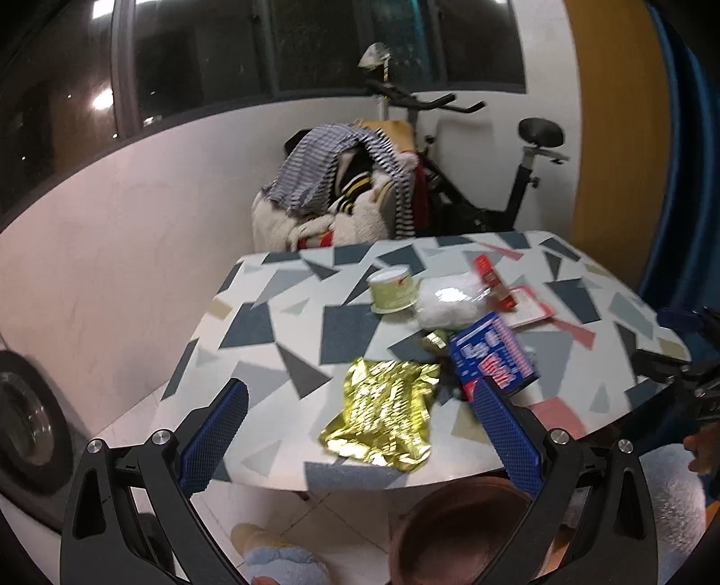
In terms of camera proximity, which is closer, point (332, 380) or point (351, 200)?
point (332, 380)

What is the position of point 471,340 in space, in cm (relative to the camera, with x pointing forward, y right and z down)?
(31.4, 13.8, 5.0)

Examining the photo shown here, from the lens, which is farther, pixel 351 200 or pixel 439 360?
pixel 351 200

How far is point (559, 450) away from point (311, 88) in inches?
72.01

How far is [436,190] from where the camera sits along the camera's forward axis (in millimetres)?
1219

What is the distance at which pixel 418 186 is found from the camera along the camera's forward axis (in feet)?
3.384

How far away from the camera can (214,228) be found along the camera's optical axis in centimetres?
101.7

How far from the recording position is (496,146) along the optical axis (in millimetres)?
1119

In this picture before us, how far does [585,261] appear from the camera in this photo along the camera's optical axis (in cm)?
53.5

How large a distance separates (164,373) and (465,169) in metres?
1.828

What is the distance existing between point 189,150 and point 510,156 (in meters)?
1.446

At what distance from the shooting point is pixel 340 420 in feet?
0.959

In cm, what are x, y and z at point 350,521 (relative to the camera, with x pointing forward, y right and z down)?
(56.3, -2.0, 59.3)

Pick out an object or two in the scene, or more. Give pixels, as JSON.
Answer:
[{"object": "dark windows", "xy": [108, 96]}]

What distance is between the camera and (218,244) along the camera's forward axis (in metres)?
1.059

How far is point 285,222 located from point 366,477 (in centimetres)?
92.2

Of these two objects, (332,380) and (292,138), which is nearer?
(332,380)

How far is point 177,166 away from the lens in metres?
0.801
